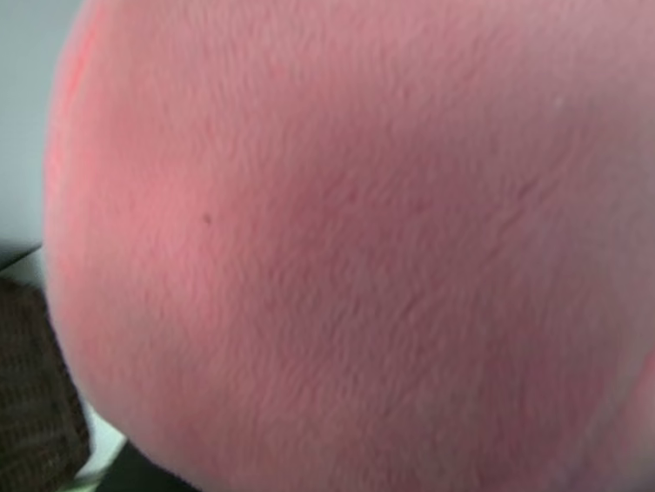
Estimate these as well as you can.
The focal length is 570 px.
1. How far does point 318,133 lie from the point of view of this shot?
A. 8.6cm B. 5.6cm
B.
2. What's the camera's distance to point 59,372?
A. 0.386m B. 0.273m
A.
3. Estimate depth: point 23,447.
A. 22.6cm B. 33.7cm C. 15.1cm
B.
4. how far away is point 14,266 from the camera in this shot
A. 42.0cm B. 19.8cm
A.
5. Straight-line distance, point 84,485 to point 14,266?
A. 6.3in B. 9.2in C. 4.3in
A.
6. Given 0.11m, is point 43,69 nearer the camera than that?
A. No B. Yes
A.
